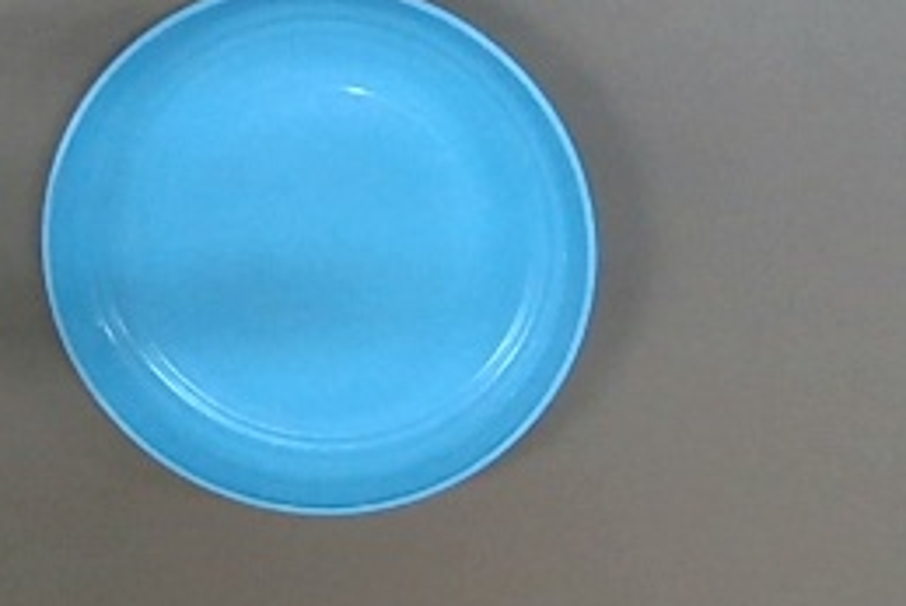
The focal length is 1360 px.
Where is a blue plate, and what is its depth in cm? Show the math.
Pixel: (323, 250)
Edge pixels: (43, 246), (596, 246)
Apparent size = 596 - 43 = 553 px
Real size ≈ 19.6 cm
Depth = focal length × real size / apparent size = 1360 × 19.6 / 553 = 48.2 cm
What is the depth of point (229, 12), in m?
0.465
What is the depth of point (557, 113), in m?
0.490
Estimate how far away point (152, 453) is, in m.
0.501
